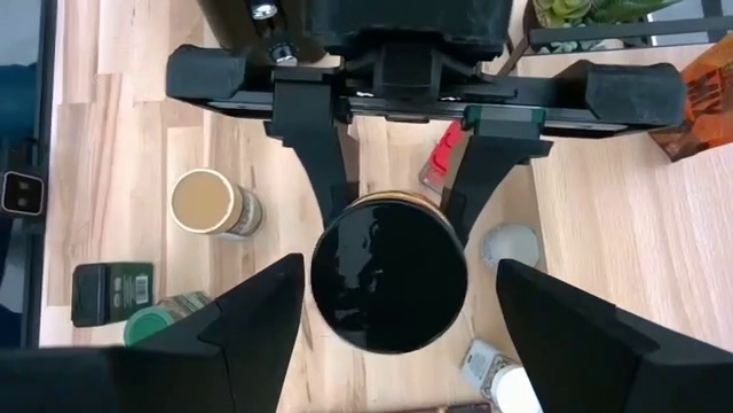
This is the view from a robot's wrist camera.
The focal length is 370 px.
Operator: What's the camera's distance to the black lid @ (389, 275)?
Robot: roughly 0.103 m
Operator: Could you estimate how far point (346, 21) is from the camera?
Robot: roughly 0.081 m
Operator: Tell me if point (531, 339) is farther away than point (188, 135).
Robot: no
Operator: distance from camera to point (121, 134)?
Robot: roughly 0.446 m
